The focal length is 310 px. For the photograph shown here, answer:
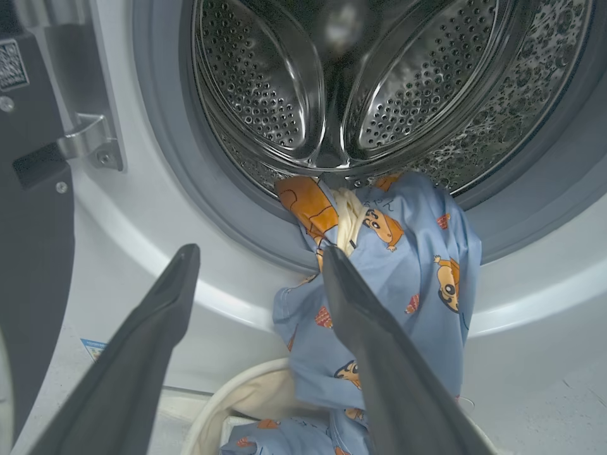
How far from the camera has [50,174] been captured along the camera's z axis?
0.549 feet

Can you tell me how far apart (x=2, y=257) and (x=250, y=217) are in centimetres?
18.7

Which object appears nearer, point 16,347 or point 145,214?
point 16,347

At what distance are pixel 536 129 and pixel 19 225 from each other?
38.7 cm

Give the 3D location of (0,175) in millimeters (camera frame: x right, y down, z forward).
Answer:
(-151, -26, 135)

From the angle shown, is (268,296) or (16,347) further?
(268,296)

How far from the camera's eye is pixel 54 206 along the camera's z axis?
175mm

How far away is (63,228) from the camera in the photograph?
7.36 inches

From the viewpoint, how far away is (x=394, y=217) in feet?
1.048

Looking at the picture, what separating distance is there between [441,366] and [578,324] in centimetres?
14.6

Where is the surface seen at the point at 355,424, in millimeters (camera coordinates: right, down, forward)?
(52, 198, 319)

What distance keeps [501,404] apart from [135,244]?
53.2 cm

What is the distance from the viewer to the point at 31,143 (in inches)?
5.86

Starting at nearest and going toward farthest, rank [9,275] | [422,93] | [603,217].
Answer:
1. [9,275]
2. [603,217]
3. [422,93]

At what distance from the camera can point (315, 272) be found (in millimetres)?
306

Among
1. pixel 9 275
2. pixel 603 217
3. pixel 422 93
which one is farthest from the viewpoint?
pixel 422 93

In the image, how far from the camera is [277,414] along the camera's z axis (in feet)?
1.186

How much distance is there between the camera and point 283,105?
561 millimetres

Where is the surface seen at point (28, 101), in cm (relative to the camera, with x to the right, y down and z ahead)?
(-14.1, -6.5, 14.1)

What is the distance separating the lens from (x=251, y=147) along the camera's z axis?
596 millimetres

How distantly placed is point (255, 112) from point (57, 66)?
0.429m

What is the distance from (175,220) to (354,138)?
42.7 cm
